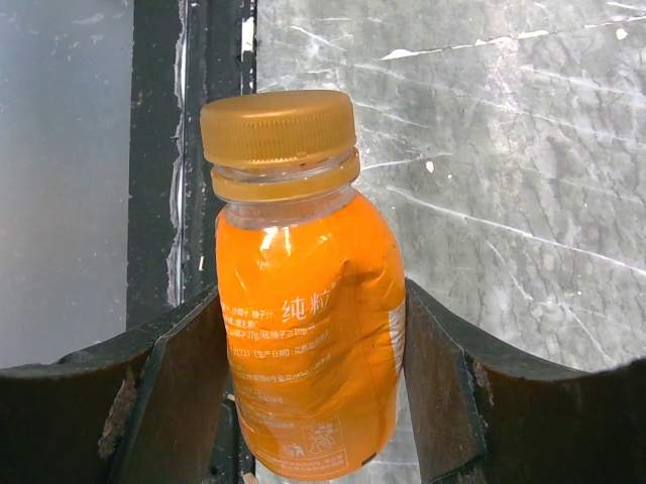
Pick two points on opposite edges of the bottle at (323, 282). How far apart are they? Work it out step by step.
True size ≈ 5.2 cm
Opposite edges: (221, 295), (403, 272)
Size in pixels = sqrt((403 - 221)^2 + (295 - 272)^2) = 183 px
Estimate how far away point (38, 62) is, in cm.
38.4
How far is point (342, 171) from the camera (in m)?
0.10
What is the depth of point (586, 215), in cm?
24.6
